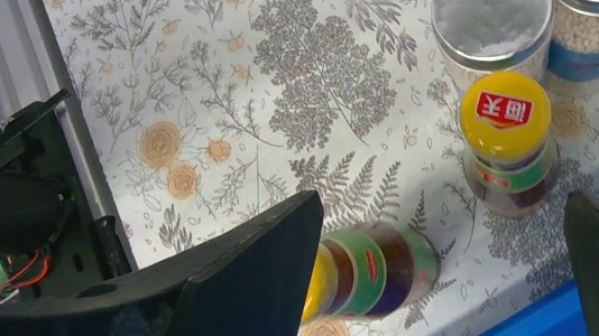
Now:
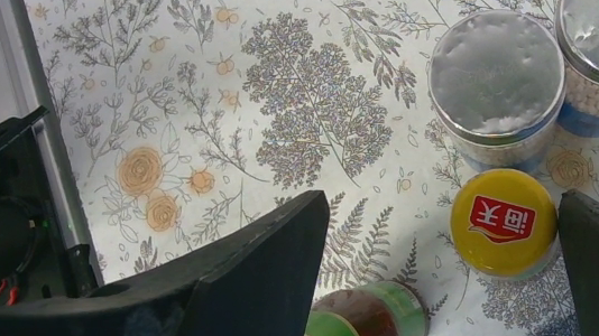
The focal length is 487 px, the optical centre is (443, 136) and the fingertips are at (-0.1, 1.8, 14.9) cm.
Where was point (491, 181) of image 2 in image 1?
[492, 80]
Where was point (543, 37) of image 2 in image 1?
out of view
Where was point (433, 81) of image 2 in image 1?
[435, 21]
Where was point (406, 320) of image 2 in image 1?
[420, 253]
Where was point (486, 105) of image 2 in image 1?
[483, 34]
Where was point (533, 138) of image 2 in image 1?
[527, 63]
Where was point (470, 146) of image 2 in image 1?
[471, 75]
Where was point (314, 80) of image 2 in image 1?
[321, 50]
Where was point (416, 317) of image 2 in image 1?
[428, 258]
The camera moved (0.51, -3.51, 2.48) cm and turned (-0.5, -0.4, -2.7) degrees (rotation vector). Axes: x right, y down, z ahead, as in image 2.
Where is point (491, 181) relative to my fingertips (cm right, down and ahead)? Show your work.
Same point in image 1: (492, 80)
Lens distortion: small
Without the rotation = (492, 80) rotated by (0.5, 0.4, 2.7) degrees = (498, 78)
Shift in y = 78 - 181 = -103 px
Pixels from centre = 78 - 136 = -58 px
Depth = (focal length * move down - pixels from centre * move ahead) / shift = (487 * (-3.51) - (-58) * 2.48) / (-103) = (-1709.37 - (-143.84)) / (-103) = -1565.53 / (-103) = 15.2 cm
Right of the camera = (x - centre x) * depth / focal length = (491 - 443) * 15.2 / 487 = 1.5 cm
Down from the camera = (y - centre y) * depth / focal length = (181 - 136) * 15.2 / 487 = 1.4 cm
From the fingertips = (right, down, depth) - fingertips = (1.5, 1.4, 15.2) - (-0.1, 1.8, 14.9) = (1.6, -0.4, 0.3) cm
Would closing now pinch that exact spot? yes
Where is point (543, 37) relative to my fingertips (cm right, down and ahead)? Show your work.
Same point in image 1: out of view, so can't triangulate
Estimated depth ~ 20.0 cm
Right of the camera = (x - centre x) * depth / focal length = (543 - 443) * 20.0 / 487 = 4.1 cm
Down from the camera = (y - centre y) * depth / focal length = (37 - 136) * 20.0 / 487 = -4.1 cm
From the fingertips = (right, down, depth) - fingertips = (4.1, -4.1, 20.0) - (-0.1, 1.8, 14.9) = (4.2, -5.9, 5.1) cm
Would closing now pinch that exact spot? no
